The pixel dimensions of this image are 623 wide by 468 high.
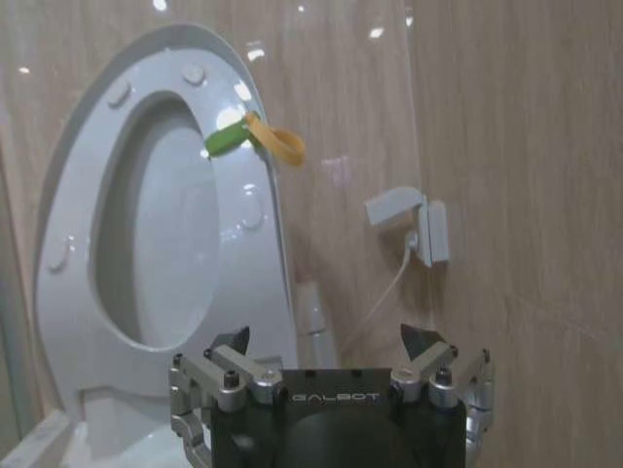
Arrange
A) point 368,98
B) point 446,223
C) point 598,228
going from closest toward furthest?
point 598,228
point 446,223
point 368,98

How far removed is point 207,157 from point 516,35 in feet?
1.493

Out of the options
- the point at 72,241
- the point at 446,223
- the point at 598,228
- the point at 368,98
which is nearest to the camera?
the point at 598,228

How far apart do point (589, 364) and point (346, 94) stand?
0.633m

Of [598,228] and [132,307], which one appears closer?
[598,228]

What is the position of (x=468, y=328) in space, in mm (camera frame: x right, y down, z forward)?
(290, 124, 585)

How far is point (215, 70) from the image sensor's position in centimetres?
50.8

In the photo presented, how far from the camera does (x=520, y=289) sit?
1.383ft

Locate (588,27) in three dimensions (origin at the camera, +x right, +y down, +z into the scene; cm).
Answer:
(25.5, -14.6, 29.0)

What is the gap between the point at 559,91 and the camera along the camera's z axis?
0.328m

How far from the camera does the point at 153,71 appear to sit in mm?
517

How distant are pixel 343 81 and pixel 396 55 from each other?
0.463 feet

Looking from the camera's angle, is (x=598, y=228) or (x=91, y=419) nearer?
(x=598, y=228)

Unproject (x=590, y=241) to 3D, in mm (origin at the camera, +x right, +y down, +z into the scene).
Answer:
(271, 2, 305)

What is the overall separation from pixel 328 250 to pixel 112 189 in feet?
1.570

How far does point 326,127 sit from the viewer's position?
797 mm

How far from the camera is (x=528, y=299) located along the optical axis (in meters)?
0.405

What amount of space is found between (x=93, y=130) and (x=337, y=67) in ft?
1.766

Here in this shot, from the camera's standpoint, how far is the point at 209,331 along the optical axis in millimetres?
450

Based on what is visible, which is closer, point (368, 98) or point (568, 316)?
point (568, 316)

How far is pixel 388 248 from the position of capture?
2.624ft

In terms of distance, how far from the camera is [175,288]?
51.2 centimetres

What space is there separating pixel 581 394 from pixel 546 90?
0.817 ft
